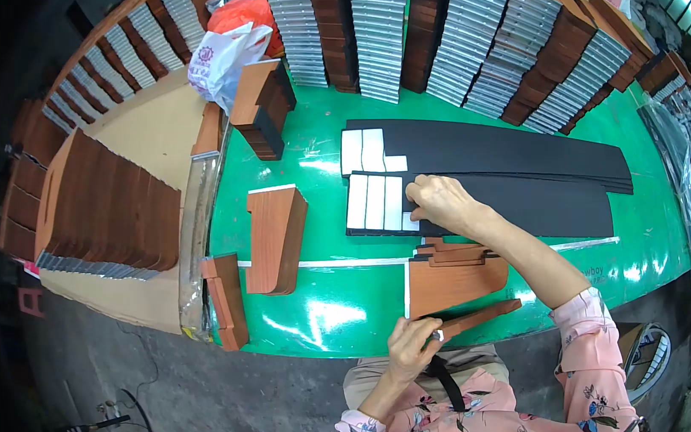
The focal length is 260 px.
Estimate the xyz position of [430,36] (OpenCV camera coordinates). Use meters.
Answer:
(0.131, -0.303, 0.342)

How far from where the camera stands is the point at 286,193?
0.373m

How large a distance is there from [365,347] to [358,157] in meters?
0.315

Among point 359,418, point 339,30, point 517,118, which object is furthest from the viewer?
point 517,118

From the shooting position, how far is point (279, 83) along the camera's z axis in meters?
0.438

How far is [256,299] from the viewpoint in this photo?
1.359ft

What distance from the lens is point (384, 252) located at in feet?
1.332

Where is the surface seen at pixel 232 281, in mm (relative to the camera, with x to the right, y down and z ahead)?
(-192, 107, 399)

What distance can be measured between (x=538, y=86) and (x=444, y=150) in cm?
22.6

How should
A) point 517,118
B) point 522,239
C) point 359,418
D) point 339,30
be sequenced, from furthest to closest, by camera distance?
1. point 517,118
2. point 339,30
3. point 359,418
4. point 522,239

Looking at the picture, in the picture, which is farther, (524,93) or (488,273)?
(524,93)

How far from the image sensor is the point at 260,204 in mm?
374

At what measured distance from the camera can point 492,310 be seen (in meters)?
0.322

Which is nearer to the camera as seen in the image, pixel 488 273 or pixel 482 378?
pixel 488 273

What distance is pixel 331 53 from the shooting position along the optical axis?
40.8 centimetres

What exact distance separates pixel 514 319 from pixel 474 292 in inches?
5.09

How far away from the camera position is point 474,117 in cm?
45.8

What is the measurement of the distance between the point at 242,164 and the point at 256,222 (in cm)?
19.4

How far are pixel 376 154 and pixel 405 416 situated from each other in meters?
0.472

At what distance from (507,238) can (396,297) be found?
19.6cm

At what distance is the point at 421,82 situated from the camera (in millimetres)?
456

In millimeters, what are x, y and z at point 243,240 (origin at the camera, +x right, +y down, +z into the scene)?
(-184, 42, 442)

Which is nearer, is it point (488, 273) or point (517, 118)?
point (488, 273)
